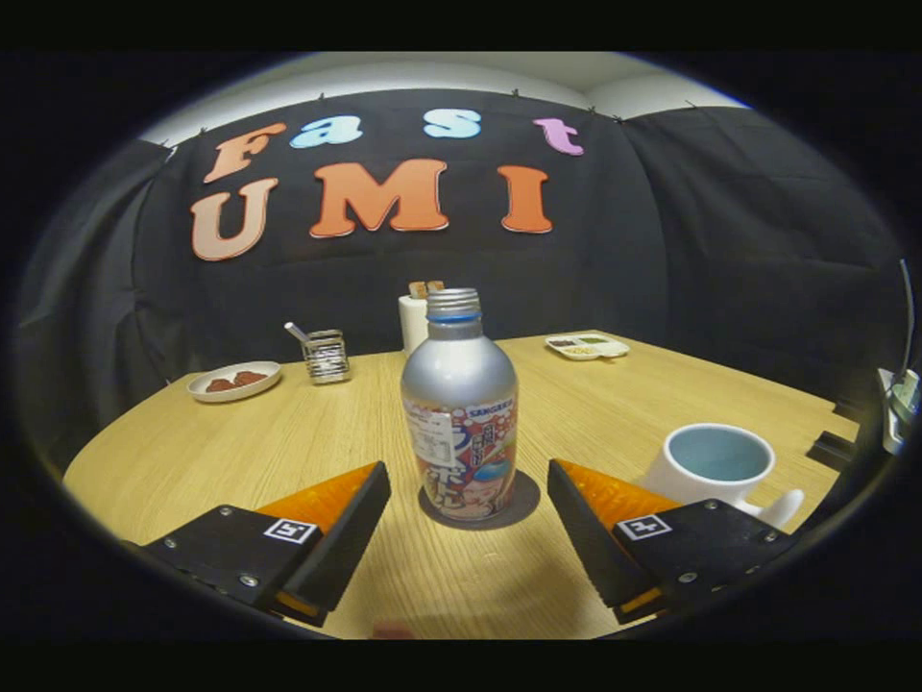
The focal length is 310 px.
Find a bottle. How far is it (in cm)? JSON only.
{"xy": [461, 413], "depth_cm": 15.6}
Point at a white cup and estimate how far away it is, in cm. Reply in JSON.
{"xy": [715, 467], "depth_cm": 13.2}
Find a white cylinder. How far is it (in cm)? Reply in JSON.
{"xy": [412, 322], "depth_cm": 49.7}
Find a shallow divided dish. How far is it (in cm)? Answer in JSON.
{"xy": [587, 346], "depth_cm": 56.7}
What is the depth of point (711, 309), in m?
0.683
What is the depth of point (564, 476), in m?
0.127
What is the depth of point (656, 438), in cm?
25.2
